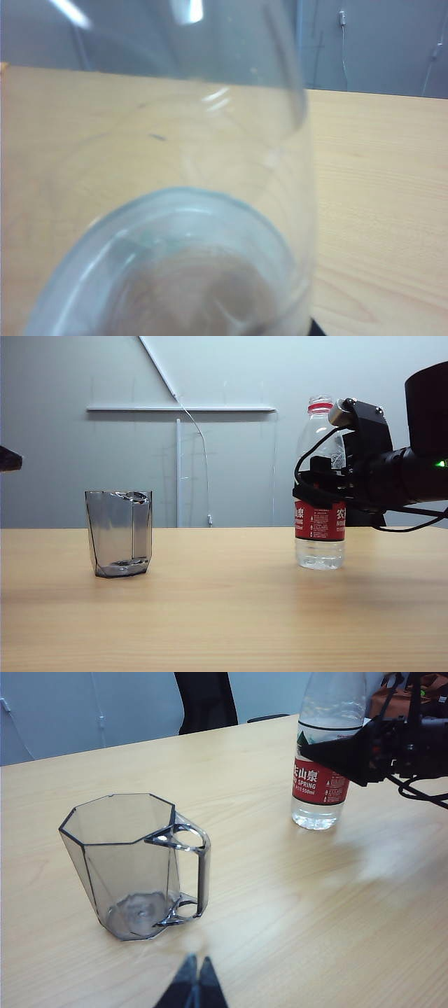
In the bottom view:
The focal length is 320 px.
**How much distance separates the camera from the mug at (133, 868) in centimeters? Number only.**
22.3

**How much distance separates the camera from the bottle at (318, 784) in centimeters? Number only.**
37.3

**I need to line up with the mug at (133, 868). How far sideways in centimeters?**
left: 5.9

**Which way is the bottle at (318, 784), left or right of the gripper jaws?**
right

